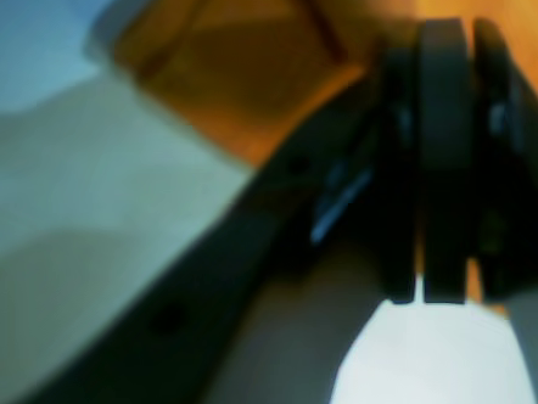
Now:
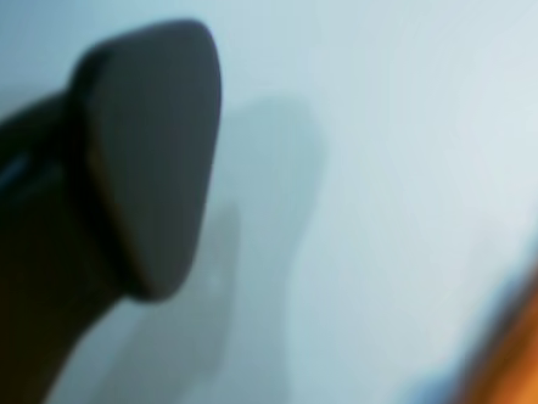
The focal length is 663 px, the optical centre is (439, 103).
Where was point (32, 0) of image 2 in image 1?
out of view
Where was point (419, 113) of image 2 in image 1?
out of view
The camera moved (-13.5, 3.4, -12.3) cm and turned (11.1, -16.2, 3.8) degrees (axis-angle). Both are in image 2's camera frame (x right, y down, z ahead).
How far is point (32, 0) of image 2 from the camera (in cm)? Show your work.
Same point in image 1: out of view, so can't triangulate
Depth ≈ 19.8 cm
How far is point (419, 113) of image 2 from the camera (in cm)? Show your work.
Same point in image 1: out of view, so can't triangulate
Depth ≈ 22.4 cm
